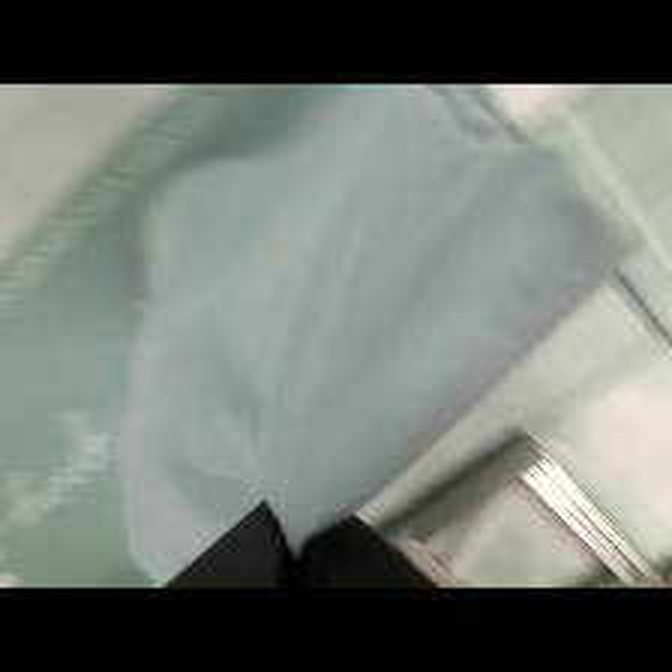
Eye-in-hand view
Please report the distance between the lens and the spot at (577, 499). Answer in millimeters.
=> ~486 millimeters
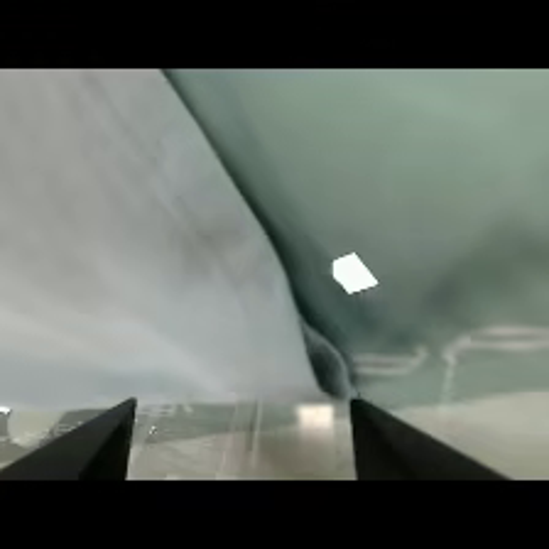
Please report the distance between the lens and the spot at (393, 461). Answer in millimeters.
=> ~158 millimeters
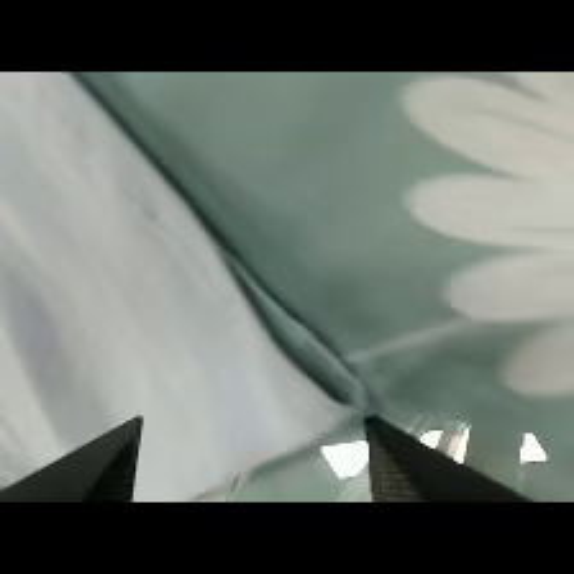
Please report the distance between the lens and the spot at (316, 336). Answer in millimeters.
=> ~178 millimeters
